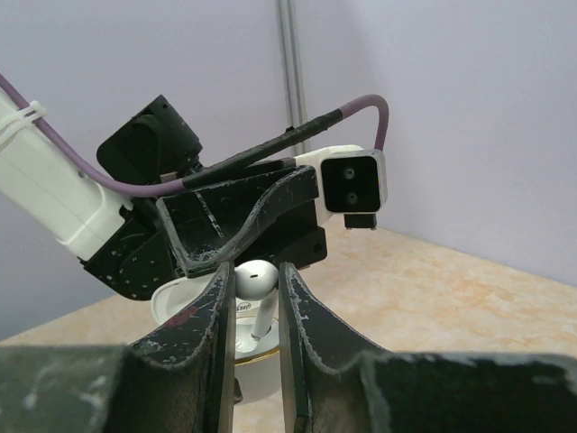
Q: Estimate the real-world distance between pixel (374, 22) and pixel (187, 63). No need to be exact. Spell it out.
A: fourteen inches
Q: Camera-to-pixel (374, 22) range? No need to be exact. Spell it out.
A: twenty-eight inches
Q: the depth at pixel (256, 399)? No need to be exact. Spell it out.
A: six inches
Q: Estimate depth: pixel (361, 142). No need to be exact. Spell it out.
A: thirty-two inches
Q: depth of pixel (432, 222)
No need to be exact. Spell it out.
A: twenty-nine inches
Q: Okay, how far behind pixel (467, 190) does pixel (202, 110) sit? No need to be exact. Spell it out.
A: five inches
